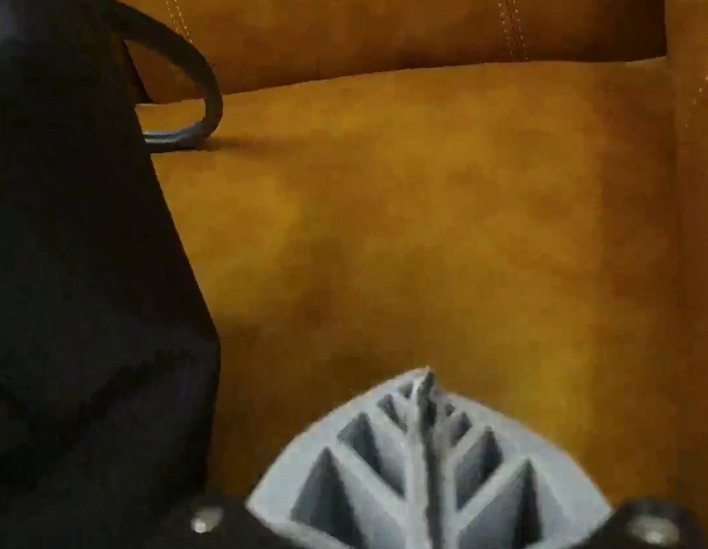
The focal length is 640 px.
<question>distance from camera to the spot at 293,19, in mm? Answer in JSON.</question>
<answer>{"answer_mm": 490}</answer>
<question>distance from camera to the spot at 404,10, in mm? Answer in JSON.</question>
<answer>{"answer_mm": 450}</answer>
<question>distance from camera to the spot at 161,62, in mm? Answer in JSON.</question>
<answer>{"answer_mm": 587}</answer>
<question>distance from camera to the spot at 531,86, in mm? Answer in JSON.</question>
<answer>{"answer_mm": 365}</answer>
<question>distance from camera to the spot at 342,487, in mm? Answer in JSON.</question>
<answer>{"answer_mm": 91}</answer>
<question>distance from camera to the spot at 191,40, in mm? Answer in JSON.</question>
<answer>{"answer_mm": 546}</answer>
